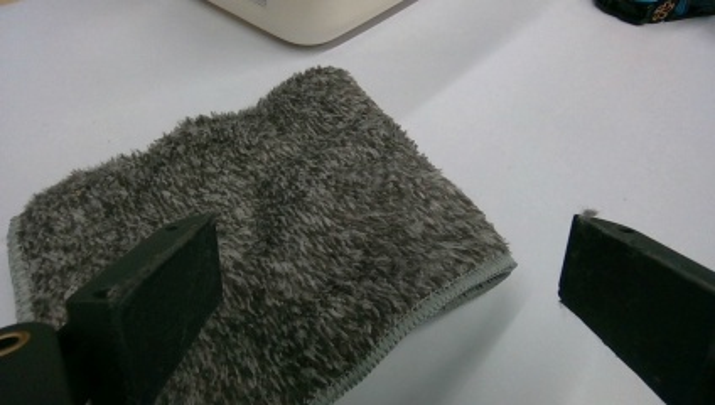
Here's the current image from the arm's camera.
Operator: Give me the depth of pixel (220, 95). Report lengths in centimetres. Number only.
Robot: 23.4
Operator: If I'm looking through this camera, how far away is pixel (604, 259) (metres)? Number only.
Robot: 0.083
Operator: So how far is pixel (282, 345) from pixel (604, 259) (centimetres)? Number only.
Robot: 8.4
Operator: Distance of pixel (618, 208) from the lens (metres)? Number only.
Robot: 0.190
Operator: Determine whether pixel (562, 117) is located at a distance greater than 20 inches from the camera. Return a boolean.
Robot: false
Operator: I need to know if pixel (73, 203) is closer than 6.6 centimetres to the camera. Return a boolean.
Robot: false
